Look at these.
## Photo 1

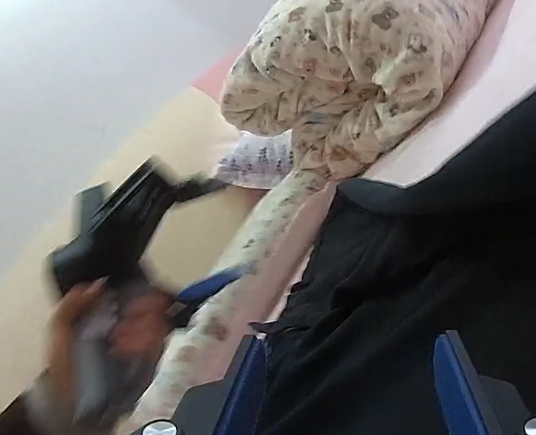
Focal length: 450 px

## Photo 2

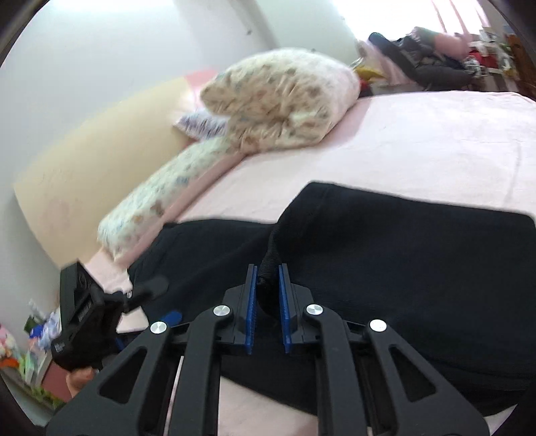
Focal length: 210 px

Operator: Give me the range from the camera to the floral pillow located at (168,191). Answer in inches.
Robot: Roughly 22.0 in from the viewpoint.
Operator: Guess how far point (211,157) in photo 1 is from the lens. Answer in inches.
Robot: Its depth is about 54.6 in.
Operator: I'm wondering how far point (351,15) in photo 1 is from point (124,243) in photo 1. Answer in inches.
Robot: It's about 20.5 in.
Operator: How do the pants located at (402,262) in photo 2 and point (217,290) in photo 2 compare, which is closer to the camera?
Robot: Should be the pants located at (402,262) in photo 2.
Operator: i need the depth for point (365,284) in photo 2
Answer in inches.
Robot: Depth: 6.0 in.
